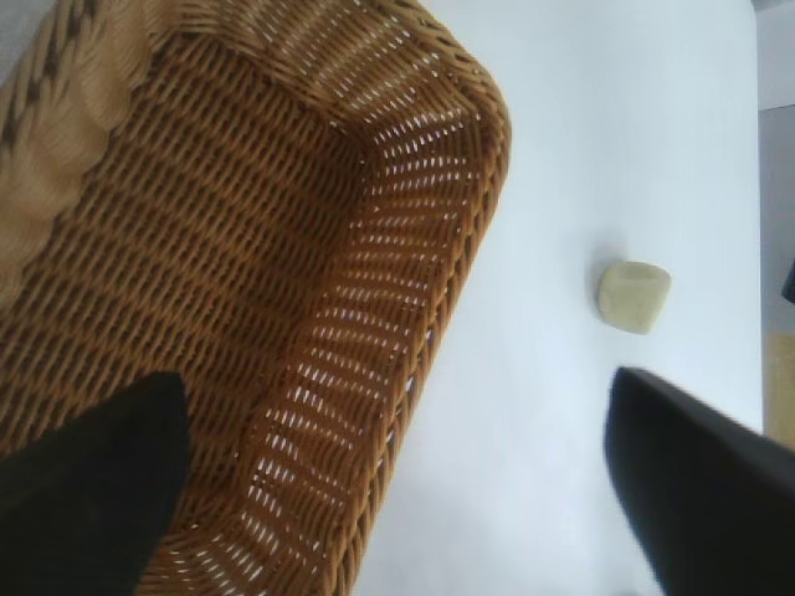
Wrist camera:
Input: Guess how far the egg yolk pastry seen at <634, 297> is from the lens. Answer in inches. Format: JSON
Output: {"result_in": 20.1}
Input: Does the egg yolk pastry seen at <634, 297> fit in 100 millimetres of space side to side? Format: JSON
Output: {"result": true}
